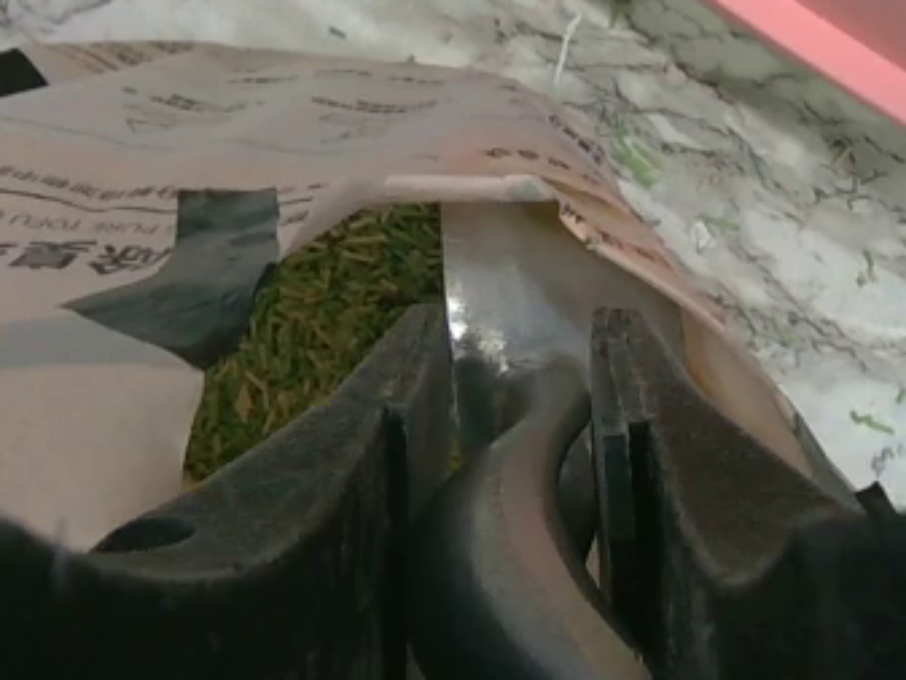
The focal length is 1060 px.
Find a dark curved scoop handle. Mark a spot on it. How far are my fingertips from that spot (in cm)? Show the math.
Where the fingertips would meet: pixel (523, 325), depth ≈ 14.9 cm
Dark curved scoop handle: pixel (522, 649), depth ≈ 8.6 cm
Ahead = object depth - fingertip depth = 8.6 - 14.9 = -6.3 cm
Right of the fingertips ≈ 0.3 cm
Down from the fingertips ≈ 1.9 cm
Straight-line distance = √(ahead² + right² + down²) = √((-6.3)² + 0.3² + 1.9²) = 6.6 cm
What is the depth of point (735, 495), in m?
0.082
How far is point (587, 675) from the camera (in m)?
0.083
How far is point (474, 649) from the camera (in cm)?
8.8
